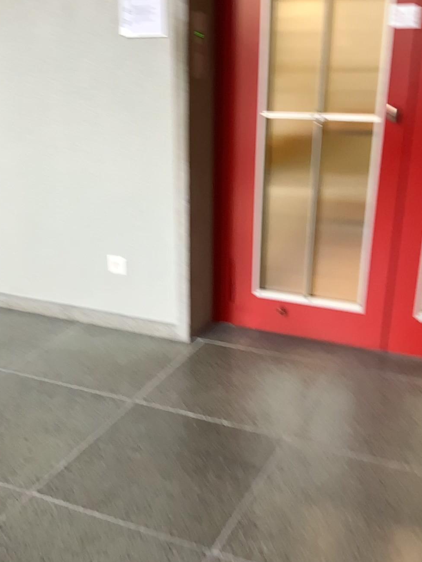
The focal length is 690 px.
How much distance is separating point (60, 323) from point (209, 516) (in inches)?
68.8

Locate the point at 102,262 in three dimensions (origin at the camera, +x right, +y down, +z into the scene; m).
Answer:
(-0.56, -0.10, 3.55)

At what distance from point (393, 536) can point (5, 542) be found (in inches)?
46.7

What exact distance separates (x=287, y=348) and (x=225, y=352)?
12.0 inches

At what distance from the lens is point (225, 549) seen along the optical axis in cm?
203

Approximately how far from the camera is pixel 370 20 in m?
2.95

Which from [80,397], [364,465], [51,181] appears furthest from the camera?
[51,181]

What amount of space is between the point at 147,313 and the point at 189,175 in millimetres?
758

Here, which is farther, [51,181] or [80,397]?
[51,181]

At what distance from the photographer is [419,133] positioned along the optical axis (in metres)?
2.96

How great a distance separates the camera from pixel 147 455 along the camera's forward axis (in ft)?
8.20

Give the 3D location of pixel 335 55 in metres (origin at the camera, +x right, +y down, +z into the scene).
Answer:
(0.53, -0.96, 3.05)

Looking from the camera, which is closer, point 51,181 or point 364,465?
point 364,465

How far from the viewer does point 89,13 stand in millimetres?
3170

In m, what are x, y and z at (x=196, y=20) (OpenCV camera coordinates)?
(-0.07, -1.12, 3.05)

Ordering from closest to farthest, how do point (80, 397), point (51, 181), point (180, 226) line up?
point (80, 397)
point (180, 226)
point (51, 181)

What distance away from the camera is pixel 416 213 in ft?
10.0

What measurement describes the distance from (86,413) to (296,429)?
0.85 m

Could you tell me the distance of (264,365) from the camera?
127 inches

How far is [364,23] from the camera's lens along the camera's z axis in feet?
9.72

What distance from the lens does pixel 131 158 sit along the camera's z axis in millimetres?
3307

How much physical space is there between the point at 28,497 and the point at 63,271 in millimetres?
1634
